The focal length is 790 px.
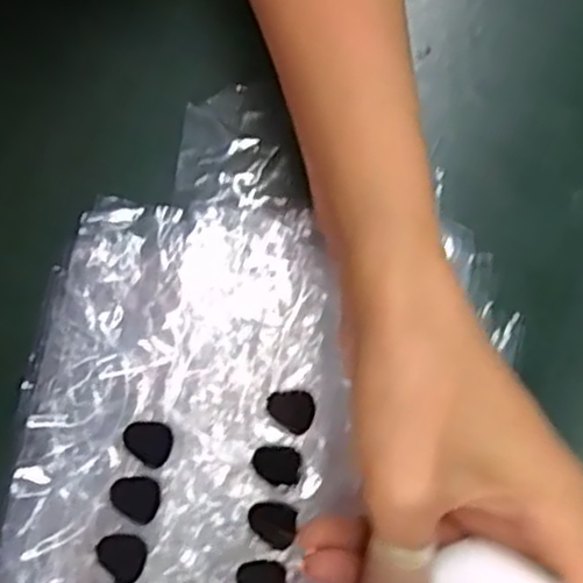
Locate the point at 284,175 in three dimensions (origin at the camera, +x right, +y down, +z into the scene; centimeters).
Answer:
(-0.3, -4.6, 30.7)

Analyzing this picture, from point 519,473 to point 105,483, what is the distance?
0.478 feet

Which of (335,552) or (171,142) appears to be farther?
(171,142)

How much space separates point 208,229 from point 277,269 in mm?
32

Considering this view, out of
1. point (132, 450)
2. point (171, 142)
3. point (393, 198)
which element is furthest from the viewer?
point (171, 142)

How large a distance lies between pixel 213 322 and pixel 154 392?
0.033 meters

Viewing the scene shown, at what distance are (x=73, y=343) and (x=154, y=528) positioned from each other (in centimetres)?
7.2

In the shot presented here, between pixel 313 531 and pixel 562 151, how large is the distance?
7.21 inches

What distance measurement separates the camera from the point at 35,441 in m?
0.281

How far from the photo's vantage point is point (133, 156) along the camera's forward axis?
1.014 ft

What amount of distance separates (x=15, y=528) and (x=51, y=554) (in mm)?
15

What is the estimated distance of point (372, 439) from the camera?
7.84 inches

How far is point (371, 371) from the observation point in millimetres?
205

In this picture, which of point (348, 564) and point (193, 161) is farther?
point (193, 161)

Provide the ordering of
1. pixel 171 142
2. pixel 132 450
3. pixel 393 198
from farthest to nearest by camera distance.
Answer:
pixel 171 142 → pixel 132 450 → pixel 393 198

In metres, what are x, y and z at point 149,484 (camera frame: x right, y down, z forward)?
(-0.049, 0.066, 0.274)

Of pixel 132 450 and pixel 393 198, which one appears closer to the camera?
pixel 393 198

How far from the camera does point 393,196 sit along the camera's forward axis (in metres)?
0.216

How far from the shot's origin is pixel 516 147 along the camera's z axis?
0.318 metres

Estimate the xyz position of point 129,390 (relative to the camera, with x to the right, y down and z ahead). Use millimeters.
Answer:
(-58, 35, 285)

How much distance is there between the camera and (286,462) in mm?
277

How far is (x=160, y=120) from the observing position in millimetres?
309

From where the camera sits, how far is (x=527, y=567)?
211mm
